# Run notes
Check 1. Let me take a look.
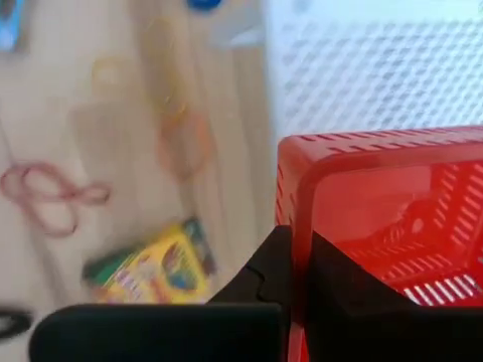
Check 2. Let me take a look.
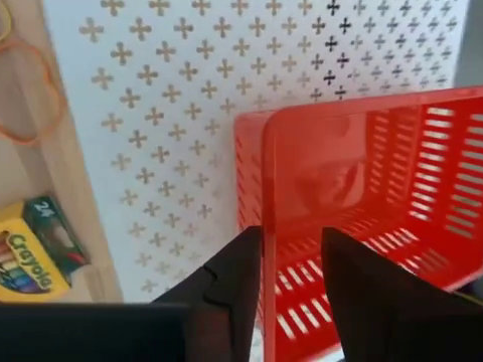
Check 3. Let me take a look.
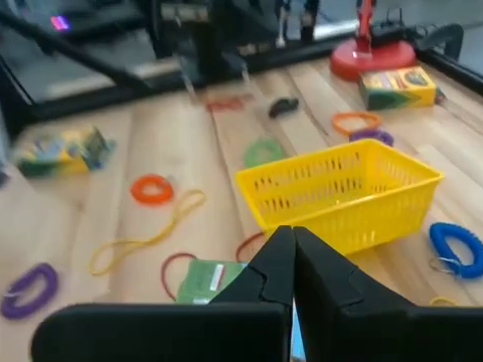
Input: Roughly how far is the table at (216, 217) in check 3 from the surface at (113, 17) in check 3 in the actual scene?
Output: 82.6 cm
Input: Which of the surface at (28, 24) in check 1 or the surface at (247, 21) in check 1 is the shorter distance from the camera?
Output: The surface at (28, 24) in check 1
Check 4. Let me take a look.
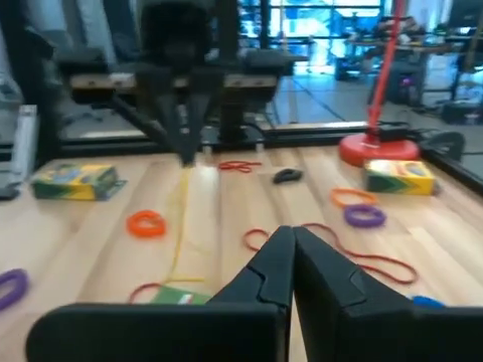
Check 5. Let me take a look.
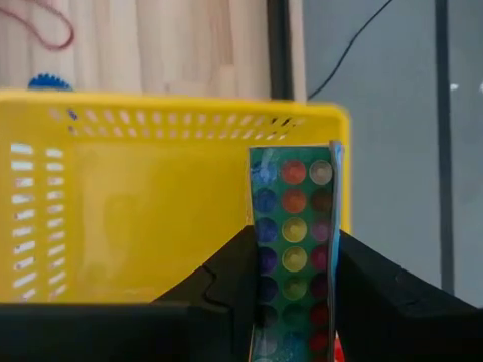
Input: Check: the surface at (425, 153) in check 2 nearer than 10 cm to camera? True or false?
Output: False
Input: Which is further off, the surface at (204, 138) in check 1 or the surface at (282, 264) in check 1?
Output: The surface at (204, 138) in check 1
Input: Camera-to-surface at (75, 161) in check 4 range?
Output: 66.3 cm
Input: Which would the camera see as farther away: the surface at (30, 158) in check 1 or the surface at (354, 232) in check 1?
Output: The surface at (30, 158) in check 1
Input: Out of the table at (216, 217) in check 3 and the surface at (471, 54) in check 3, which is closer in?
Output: The table at (216, 217) in check 3
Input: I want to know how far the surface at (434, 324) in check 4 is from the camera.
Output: 3.2 cm
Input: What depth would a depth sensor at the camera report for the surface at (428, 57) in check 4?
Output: 381.2 cm
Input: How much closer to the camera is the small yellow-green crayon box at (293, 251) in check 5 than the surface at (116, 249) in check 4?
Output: 30.0 cm
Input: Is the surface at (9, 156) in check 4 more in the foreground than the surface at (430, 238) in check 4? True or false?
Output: False
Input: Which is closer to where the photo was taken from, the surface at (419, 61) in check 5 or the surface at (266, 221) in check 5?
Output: The surface at (266, 221) in check 5
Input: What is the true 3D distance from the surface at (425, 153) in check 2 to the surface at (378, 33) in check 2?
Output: 8.0 cm
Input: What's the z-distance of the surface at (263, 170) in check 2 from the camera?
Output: 10.0 cm
